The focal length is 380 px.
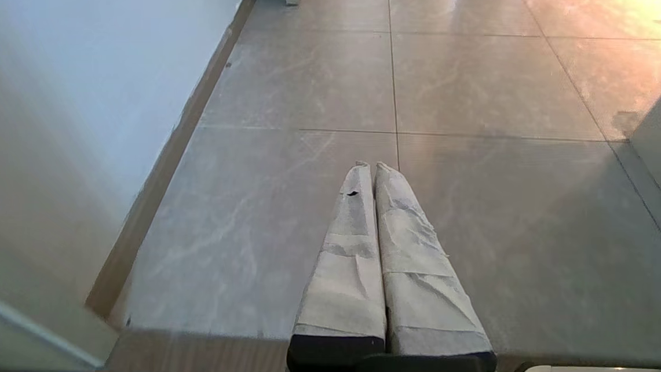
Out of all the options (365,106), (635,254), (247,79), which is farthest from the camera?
(247,79)

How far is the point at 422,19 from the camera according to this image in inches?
63.56

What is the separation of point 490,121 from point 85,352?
115.7 centimetres

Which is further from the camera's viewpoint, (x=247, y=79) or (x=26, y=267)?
(x=247, y=79)

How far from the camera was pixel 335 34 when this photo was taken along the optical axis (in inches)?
60.32

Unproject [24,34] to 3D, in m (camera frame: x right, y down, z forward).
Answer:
(-0.450, -0.222, 0.559)

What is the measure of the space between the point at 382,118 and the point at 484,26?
0.761 meters

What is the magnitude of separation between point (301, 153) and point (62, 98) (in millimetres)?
575

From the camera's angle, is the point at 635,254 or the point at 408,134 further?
the point at 408,134

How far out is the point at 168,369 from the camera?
2.209ft

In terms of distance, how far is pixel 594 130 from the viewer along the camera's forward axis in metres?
1.124

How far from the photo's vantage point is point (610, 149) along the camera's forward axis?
1067mm

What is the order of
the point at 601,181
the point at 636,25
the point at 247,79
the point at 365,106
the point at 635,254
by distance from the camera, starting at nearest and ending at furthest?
the point at 635,254 → the point at 601,181 → the point at 365,106 → the point at 247,79 → the point at 636,25

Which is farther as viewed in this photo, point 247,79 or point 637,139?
point 247,79

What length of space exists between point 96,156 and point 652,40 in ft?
6.375

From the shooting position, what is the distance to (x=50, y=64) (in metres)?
0.608

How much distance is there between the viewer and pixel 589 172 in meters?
1.007

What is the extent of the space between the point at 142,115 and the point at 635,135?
4.348 feet

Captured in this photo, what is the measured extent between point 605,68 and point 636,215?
699 millimetres

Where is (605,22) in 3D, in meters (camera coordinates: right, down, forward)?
(1.168, -0.695, 1.583)

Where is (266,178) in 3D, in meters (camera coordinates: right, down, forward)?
(-0.173, -0.019, 1.008)

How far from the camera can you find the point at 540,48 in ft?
4.725

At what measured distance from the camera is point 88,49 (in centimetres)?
69.4
